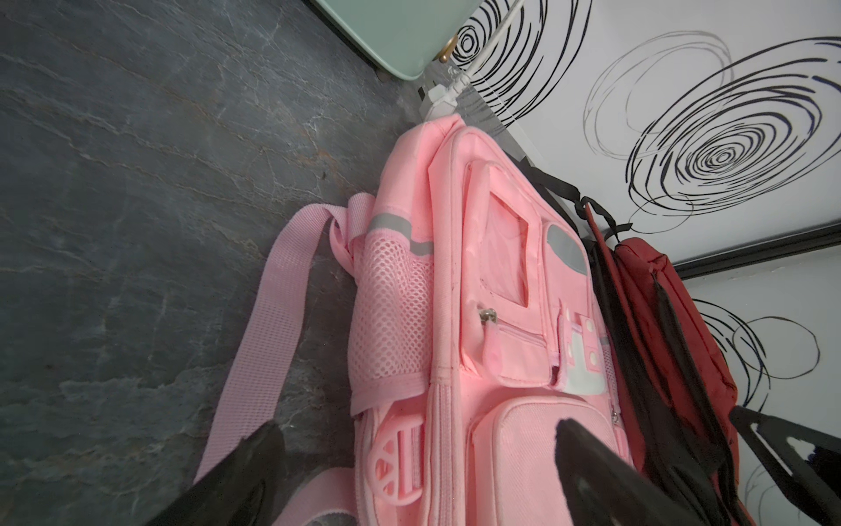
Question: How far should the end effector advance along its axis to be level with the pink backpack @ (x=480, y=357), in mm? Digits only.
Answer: 67

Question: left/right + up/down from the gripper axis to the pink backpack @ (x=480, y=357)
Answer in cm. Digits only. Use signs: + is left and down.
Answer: [-4, 3]

